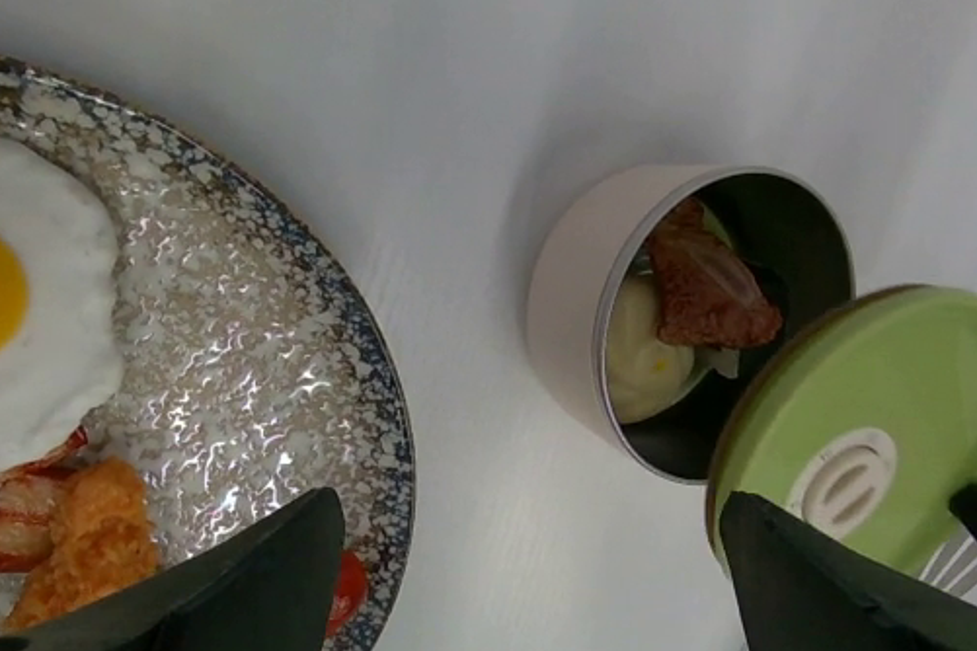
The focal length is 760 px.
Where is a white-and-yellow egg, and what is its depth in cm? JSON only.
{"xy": [18, 240], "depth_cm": 19.8}
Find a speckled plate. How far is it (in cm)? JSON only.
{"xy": [260, 396], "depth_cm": 25.5}
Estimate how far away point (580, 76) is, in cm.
28.0
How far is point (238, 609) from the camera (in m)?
0.097
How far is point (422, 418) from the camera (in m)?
0.294
